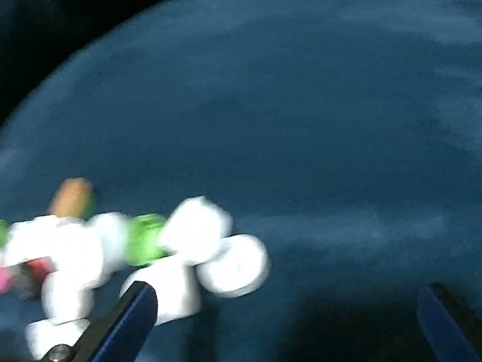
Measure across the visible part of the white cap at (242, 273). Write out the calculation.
Physical size ≈ 2.5 cm
Edges: (219, 252), (258, 287)
Size in pixels = √((258 - 219)² + (287 - 252)²) = 52 px
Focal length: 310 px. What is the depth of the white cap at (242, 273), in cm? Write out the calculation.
Distance from the camera = focal length · physical size / size in pixels = 310 · 2.5 / 52 = 14.9 cm
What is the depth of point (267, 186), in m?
0.18
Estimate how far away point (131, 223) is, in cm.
19.5
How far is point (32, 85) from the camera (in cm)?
39.0
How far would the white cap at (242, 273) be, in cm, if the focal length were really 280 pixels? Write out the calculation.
Distance from the camera = focal length · physical size / size in pixels = 280 · 2.5 / 52 = 13.5 cm
